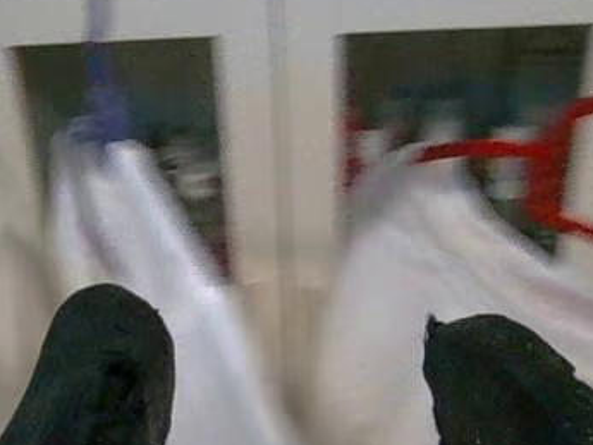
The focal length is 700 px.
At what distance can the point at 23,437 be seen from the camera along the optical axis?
0.213 ft

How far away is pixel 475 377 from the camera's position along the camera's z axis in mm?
87

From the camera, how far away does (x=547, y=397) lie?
0.07 meters

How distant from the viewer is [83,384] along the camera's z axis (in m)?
0.07

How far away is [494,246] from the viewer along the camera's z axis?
0.31 meters

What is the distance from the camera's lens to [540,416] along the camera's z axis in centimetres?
7.4

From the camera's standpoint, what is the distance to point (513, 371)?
0.263ft

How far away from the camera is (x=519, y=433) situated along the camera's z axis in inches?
3.01

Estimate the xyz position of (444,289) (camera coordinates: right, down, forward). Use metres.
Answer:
(0.064, 0.030, 0.312)

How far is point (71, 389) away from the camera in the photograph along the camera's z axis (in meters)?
0.07
